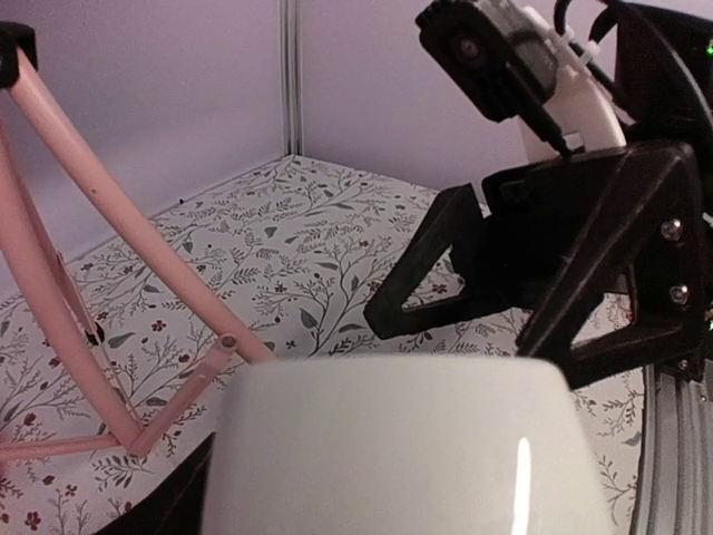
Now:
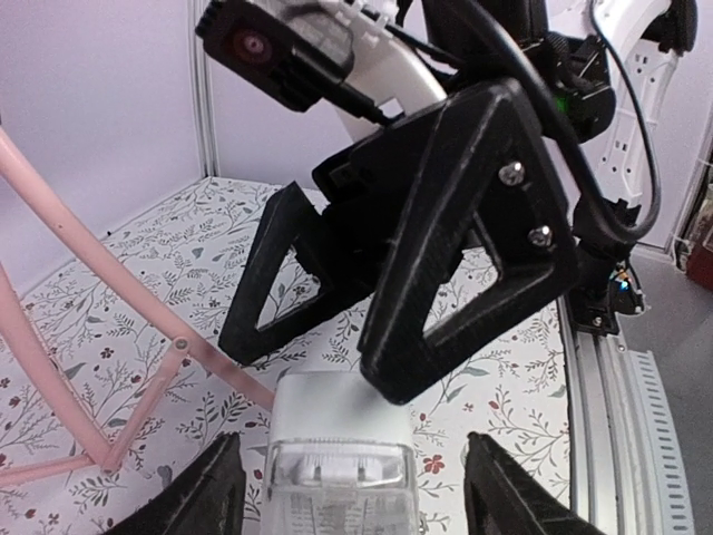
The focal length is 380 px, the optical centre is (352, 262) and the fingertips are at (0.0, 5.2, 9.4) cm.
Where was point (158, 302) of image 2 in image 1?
[221, 280]
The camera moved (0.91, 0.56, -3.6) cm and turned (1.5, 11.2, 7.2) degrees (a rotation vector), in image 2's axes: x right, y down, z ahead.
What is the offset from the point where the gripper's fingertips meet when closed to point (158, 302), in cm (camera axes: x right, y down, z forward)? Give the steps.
Same point in image 1: (221, 280)
Lens distortion: too large to triangulate
Estimated depth ≈ 17.8 cm
Right of the camera ≈ -10.0 cm
Down from the camera ≈ 2.1 cm
From the fingertips = (right, down, depth) - fingertips = (-10.0, 2.1, 17.8) - (0.0, 5.2, 9.4) = (-10.0, -3.1, 8.4) cm
Between the fingers? no
